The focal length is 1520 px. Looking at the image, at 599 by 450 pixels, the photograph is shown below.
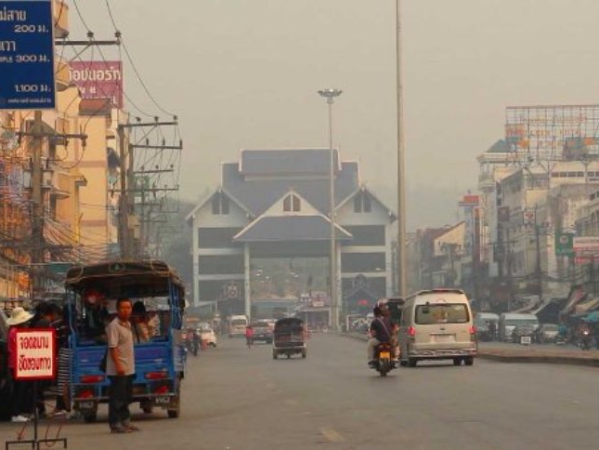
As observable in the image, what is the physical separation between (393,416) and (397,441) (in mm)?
3808

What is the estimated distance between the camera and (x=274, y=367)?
1897 inches

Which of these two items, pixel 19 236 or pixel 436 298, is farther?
pixel 19 236

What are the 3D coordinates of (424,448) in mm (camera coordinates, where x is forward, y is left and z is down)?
(15249, -1259, 2242)

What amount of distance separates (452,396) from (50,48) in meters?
8.75

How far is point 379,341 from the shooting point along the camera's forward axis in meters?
35.0

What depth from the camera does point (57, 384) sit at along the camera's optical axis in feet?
73.5

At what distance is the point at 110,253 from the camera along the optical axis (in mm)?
72821

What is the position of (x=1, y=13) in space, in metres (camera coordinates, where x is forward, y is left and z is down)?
(20.63, 4.05, -2.87)

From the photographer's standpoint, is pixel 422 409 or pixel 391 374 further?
pixel 391 374

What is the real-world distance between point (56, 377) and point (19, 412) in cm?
192

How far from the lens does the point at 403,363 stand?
43.0 metres

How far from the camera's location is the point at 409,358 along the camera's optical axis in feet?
135

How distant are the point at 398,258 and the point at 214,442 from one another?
51214 millimetres

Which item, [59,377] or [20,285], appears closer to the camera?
[59,377]

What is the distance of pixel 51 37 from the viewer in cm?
2067

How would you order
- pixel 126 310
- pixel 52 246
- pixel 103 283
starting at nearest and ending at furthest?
pixel 126 310 < pixel 103 283 < pixel 52 246

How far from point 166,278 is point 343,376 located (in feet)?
48.2

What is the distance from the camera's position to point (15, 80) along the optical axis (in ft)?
67.5

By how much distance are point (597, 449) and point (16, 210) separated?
139 feet

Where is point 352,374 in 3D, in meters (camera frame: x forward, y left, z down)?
(37.87, -1.32, 3.72)

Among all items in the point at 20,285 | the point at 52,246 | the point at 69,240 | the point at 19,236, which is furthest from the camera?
the point at 69,240

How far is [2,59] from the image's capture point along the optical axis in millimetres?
20488
